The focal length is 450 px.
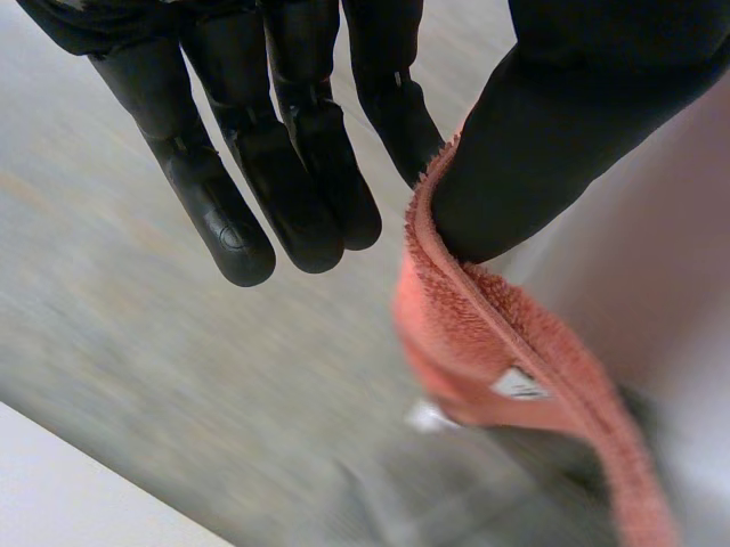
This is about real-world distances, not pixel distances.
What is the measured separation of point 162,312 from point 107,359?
0.089m

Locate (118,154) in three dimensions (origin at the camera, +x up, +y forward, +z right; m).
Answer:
(0.157, 0.568, -0.317)

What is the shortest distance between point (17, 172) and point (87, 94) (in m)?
0.130

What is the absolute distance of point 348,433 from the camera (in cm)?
61.0

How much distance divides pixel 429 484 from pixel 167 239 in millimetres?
458

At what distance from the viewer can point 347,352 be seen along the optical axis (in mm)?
611

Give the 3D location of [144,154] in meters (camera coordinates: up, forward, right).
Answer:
(0.159, 0.573, -0.286)

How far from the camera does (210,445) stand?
1.910 ft

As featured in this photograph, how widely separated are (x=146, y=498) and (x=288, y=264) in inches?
13.35

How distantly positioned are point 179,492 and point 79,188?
0.410 m

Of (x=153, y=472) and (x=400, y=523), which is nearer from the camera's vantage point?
(x=400, y=523)

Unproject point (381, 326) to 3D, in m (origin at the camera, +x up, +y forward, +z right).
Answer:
(-0.068, 0.619, 0.021)

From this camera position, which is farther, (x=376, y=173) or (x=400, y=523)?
(x=376, y=173)

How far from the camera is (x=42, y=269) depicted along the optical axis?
553 millimetres

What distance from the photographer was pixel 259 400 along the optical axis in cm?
59.2

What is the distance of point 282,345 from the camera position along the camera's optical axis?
23.52 inches

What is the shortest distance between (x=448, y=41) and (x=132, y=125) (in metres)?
0.448

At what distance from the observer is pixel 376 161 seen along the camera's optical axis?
2.038 ft

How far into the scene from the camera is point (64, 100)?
558 millimetres

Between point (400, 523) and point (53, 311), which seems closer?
point (400, 523)

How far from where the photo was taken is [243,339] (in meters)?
0.590
